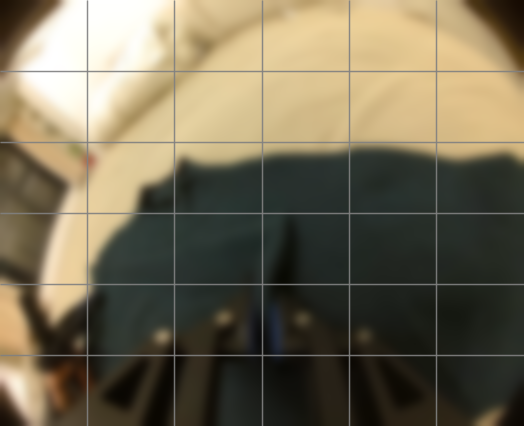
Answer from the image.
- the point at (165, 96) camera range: 72.6 centimeters.
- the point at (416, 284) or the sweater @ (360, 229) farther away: The sweater @ (360, 229).
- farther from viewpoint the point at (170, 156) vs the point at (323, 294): The point at (170, 156).
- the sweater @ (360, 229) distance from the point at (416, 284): 4.7 centimeters.
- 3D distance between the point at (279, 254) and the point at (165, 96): 99.8 centimeters.
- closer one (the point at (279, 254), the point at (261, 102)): The point at (279, 254).
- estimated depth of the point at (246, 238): 13.8 centimeters.
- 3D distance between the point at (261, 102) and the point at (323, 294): 24.6 centimeters.
